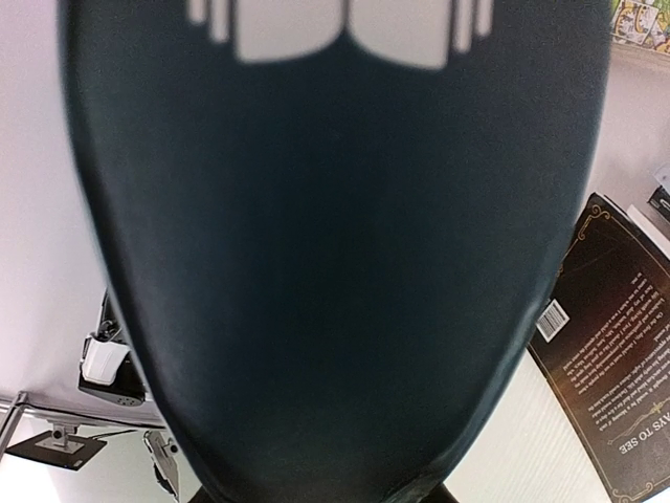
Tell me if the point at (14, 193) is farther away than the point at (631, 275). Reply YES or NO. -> YES
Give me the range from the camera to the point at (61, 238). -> About 61.9 cm.
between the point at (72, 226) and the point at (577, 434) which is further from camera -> My answer is the point at (72, 226).
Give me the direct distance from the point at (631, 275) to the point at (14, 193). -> My estimate is 93.8 cm.
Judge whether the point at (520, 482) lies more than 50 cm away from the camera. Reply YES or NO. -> NO
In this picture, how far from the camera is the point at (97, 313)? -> About 69.7 cm from the camera.
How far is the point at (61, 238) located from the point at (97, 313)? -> It comes to 19.0 cm.
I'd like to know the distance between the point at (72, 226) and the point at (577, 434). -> approx 86.3 cm
